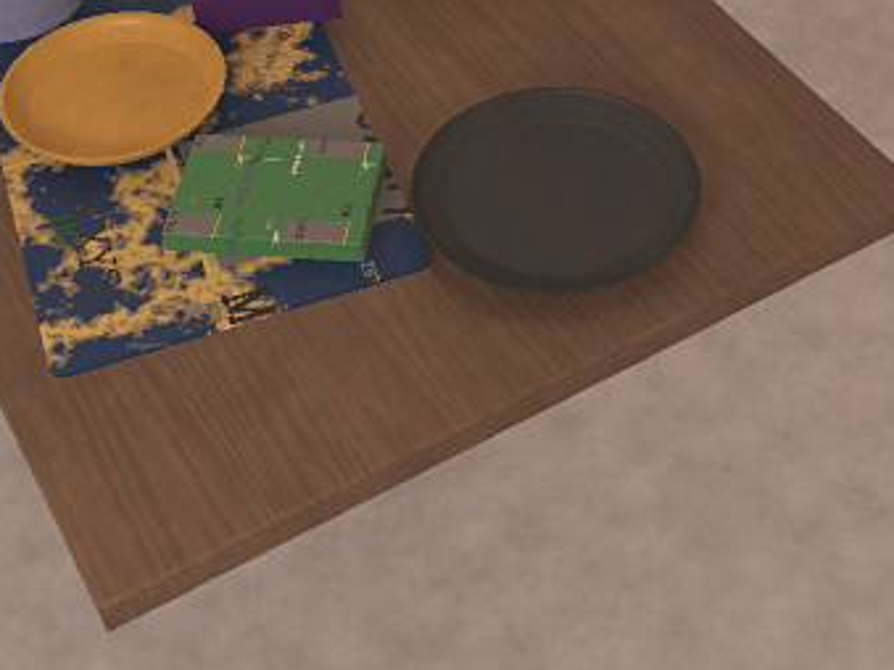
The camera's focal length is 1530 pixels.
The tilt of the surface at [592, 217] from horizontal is 0°.
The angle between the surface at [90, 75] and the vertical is 90°.
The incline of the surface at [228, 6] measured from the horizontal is 90°.
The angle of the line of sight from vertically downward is 40°.
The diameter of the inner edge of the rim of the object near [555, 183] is 187 mm.
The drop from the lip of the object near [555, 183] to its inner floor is 11 mm.
